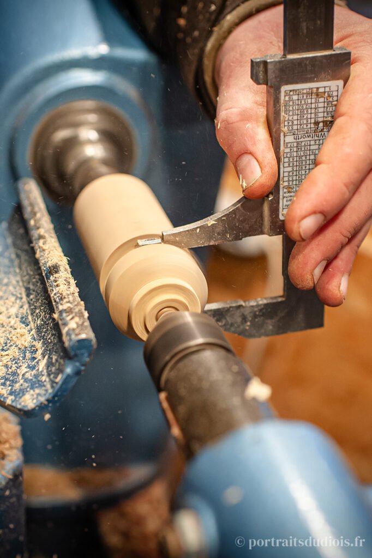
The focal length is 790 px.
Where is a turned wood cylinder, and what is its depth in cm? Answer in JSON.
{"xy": [131, 262], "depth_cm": 33.4}
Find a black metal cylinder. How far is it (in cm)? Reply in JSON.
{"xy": [201, 378], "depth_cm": 27.4}
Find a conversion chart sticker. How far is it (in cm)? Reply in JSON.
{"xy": [304, 132], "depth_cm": 33.0}
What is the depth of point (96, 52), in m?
0.424
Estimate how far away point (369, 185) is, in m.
0.350
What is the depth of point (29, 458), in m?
0.500
